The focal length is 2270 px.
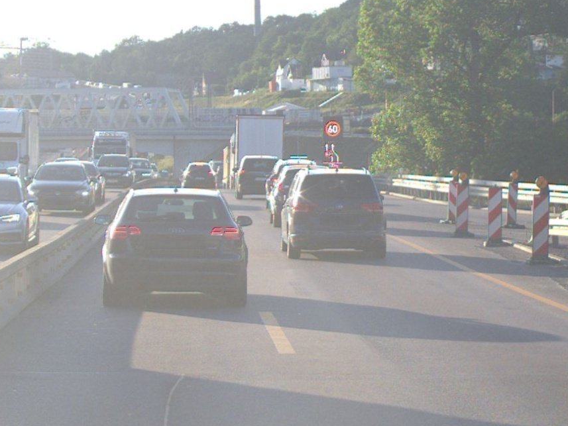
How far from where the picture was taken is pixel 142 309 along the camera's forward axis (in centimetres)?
2629

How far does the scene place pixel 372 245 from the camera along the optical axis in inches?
1571

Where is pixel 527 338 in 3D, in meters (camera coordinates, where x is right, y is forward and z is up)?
(2.39, 22.37, -1.23)

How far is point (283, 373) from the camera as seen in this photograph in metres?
18.5

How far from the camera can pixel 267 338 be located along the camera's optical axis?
22.1 m

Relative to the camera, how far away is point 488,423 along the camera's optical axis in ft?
48.6

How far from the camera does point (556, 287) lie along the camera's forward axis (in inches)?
1254

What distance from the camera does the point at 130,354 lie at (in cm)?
2011

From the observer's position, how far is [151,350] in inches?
814

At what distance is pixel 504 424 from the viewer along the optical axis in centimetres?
1481
